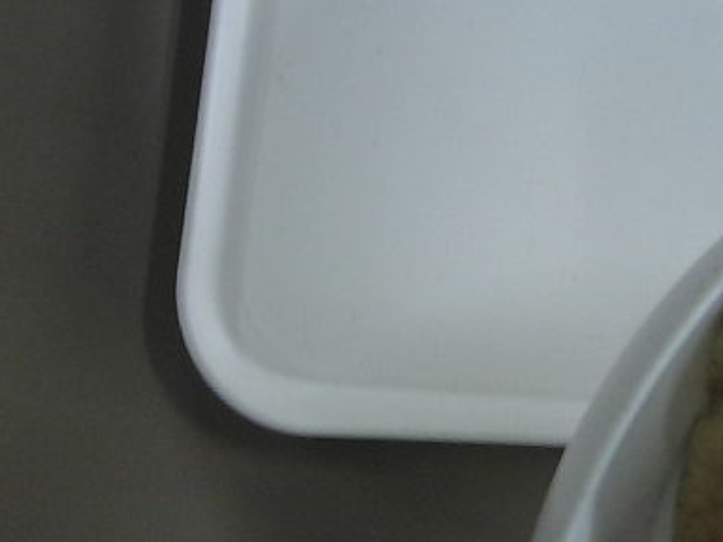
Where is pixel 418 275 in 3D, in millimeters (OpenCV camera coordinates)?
(15, 1, 228)

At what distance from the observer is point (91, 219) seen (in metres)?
0.208

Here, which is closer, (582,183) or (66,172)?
(66,172)

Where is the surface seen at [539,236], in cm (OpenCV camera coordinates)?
(4.9, -1.0, 23.8)

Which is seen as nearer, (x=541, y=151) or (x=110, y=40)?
(x=110, y=40)

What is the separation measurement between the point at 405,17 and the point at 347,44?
0.017 m

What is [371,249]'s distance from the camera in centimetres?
22.5

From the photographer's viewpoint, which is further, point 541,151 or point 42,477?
point 541,151

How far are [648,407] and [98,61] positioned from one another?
0.142 metres

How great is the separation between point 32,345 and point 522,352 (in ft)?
0.404

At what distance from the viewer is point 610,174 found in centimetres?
24.2

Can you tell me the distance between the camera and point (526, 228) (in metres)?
0.237

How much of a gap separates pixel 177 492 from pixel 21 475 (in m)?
0.035

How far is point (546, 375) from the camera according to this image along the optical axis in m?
0.243

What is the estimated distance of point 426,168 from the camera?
228mm

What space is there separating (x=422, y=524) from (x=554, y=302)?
0.070 m

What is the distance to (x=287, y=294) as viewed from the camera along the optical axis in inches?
8.73

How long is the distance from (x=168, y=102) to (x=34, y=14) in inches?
1.33

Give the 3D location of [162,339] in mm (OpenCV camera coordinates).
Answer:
(-47, 16, 215)

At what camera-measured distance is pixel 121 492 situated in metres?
0.216

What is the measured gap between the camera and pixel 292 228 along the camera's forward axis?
8.67 inches
